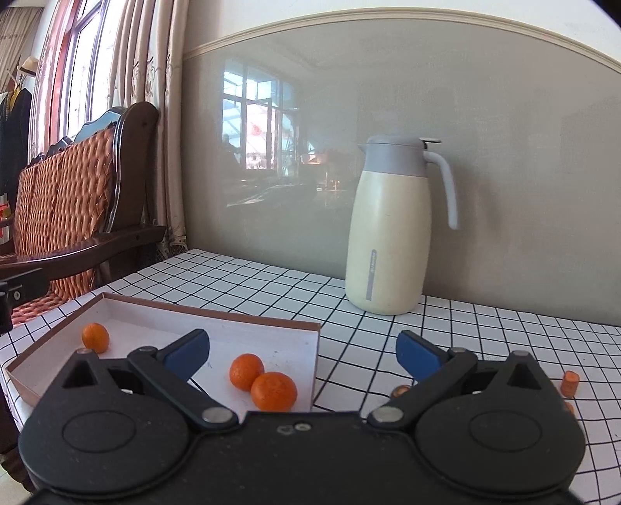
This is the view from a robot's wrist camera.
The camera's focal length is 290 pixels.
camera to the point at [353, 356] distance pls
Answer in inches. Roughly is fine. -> I'd say 14in.
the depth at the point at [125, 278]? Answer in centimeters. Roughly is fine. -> 52cm.
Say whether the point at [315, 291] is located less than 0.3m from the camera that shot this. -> no
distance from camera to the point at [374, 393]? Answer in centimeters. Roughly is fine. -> That's 28cm.
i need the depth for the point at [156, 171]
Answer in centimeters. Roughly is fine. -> About 68cm.
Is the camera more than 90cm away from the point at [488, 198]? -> no
